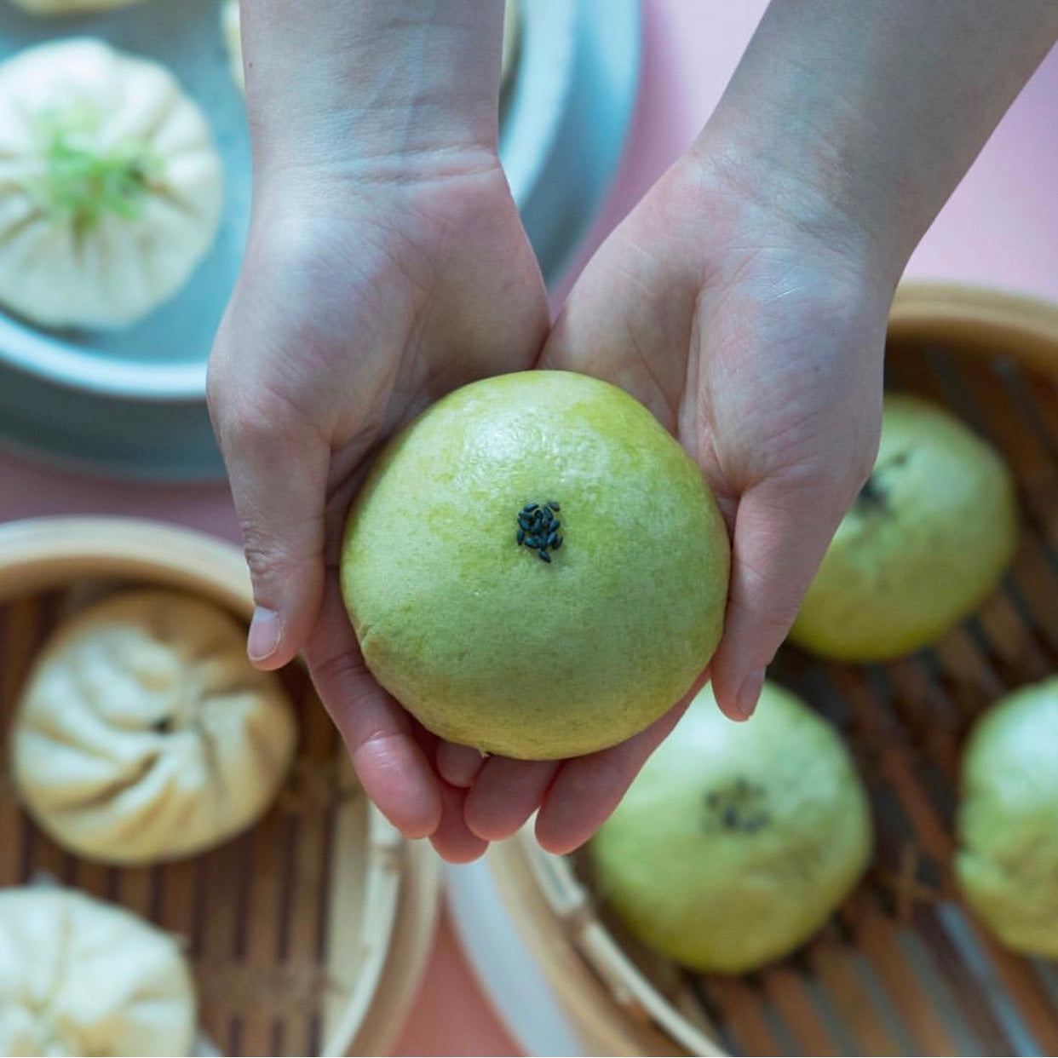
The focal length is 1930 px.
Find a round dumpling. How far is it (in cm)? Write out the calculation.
Position in the image: (737, 836)
Opposite edges: (639, 940), (834, 730)
Span in the image = sqrt((834 - 639)^2 + (940 - 730)^2) = 287 px
True span ≈ 9.4 cm
Distance from the camera = focal length * true span / span in the image = 1930 * 9.4 / 287 = 63.2 cm
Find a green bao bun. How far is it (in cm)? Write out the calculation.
Position in the image: (528, 606)
Opposite edges: (445, 397), (623, 739)
Span in the image = sqrt((623 - 445)^2 + (739 - 397)^2) = 386 px
True span ≈ 9.7 cm
Distance from the camera = focal length * true span / span in the image = 1930 * 9.7 / 386 = 48.5 cm
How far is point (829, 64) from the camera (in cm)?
53.3
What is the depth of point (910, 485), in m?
0.66
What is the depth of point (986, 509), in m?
0.67
